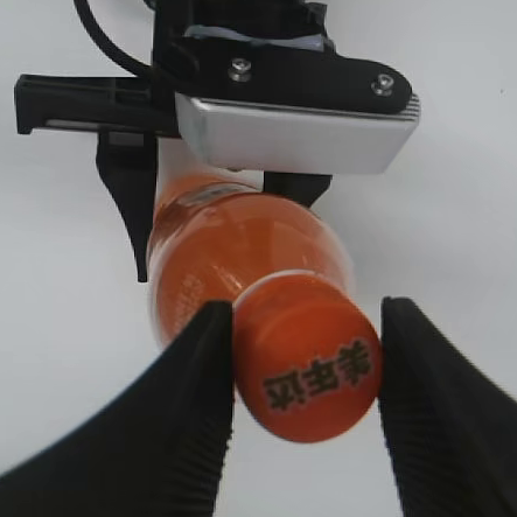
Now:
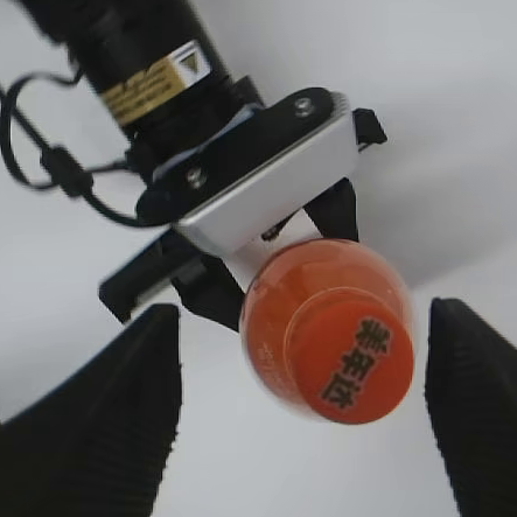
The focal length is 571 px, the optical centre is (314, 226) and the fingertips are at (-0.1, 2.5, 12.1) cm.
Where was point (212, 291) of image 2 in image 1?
[138, 174]
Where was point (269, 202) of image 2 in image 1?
[285, 146]
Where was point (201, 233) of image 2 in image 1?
[204, 126]
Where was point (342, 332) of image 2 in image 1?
[328, 337]
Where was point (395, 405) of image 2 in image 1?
[333, 436]
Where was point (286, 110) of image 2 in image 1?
[361, 73]
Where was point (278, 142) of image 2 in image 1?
[339, 100]
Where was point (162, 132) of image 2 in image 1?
out of view
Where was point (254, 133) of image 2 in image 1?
[324, 73]
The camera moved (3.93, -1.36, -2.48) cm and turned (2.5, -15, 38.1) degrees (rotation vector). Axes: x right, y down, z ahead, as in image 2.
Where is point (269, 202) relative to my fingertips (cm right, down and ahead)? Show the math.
Match in image 1: (285, 146)
Lens distortion: small
Without the rotation = (285, 146) rotated by (-2.5, 15, -38.1) degrees = (389, 156)
Disparity in x = 389 - 269 = 120 px
Pixels from centre = 389 - 314 = 75 px
Depth = (focal length * move right - pixels from centre * move ahead) / disparity = (571 * 3.93 - 75 * (-2.48)) / 120 = (2244.03 - (-186)) / 120 = 2430.03 / 120 = 20.3 cm
Right of the camera = (x - centre x) * depth / focal length = (269 - 314) * 20.3 / 571 = -1.6 cm
Down from the camera = (y - centre y) * depth / focal length = (202 - 226) * 20.3 / 571 = -0.9 cm
From the fingertips = (right, down, depth) - fingertips = (-1.6, -0.9, 20.3) - (-0.1, 2.5, 12.1) = (-1.5, -3.4, 8.2) cm
Between the fingers? no
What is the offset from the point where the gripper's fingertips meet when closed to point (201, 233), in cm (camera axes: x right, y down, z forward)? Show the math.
Match in image 1: (204, 126)
Lens distortion: small
Without the rotation = (204, 126) rotated by (-2.5, 15, -38.1) degrees = (315, 191)
Disparity in x = 315 - 201 = 114 px
Pixels from centre = 315 - 314 = 1 px
Depth = (focal length * move right - pixels from centre * move ahead) / disparity = (571 * 3.93 - 1 * (-2.48)) / 114 = (2244.03 - (-2.48)) / 114 = 2246.51 / 114 = 19.7 cm
Right of the camera = (x - centre x) * depth / focal length = (201 - 314) * 19.7 / 571 = -3.9 cm
Down from the camera = (y - centre y) * depth / focal length = (233 - 226) * 19.7 / 571 = 0.2 cm
From the fingertips = (right, down, depth) - fingertips = (-3.9, 0.2, 19.7) - (-0.1, 2.5, 12.1) = (-3.8, -2.3, 7.6) cm
Between the fingers? no
